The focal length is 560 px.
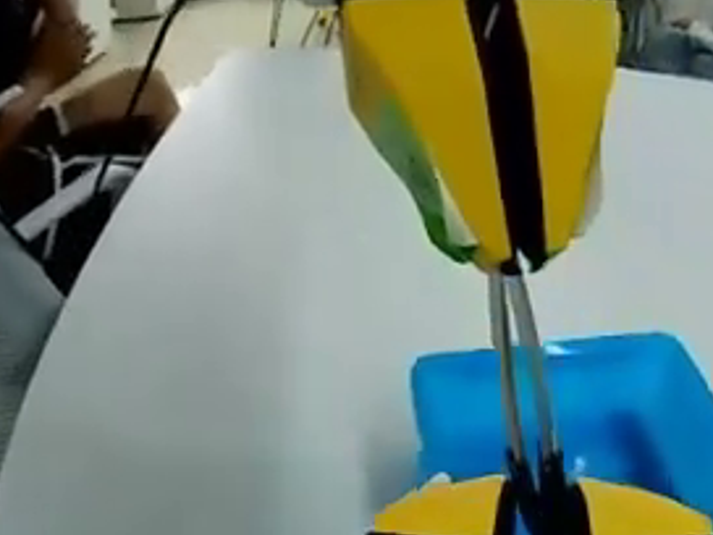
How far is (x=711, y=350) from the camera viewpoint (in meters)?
0.275

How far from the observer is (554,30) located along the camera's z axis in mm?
87

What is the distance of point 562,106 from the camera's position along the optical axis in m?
0.085

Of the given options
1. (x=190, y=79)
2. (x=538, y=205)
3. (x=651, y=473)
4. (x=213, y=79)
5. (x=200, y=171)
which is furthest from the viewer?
(x=190, y=79)

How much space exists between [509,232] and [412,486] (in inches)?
6.90

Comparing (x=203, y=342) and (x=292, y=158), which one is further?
(x=292, y=158)

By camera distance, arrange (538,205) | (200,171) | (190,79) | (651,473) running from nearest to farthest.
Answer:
(538,205) → (651,473) → (200,171) → (190,79)

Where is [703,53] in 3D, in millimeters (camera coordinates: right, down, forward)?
(1295, -844, 1715)

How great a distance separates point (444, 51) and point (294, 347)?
9.03 inches

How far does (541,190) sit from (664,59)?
219.8 cm

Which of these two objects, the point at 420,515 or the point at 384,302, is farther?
the point at 384,302

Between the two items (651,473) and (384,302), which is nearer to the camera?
(651,473)

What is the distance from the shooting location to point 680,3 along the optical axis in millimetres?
1867

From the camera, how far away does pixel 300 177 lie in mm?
436

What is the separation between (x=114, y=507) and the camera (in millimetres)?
220

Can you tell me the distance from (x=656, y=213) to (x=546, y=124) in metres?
0.368

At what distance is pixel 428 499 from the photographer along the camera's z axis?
97 mm

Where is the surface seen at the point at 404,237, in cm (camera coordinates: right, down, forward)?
(3.2, -2.0, 37.1)

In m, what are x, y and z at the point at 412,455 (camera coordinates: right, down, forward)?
(0.022, 0.085, 0.242)

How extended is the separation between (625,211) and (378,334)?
23.3 cm

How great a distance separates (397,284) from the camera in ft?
1.099

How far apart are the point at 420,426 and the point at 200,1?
4.622 meters

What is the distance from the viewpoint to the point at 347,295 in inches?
12.94
